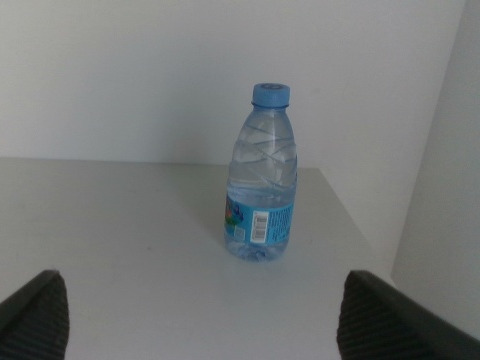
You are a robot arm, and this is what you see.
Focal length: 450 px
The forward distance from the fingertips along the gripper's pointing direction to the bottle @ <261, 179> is 28cm.
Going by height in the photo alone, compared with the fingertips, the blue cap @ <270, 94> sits higher.
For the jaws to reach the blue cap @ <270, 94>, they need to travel 7cm right, 1cm up and 29cm forward.
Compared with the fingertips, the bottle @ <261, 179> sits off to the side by 6cm right.
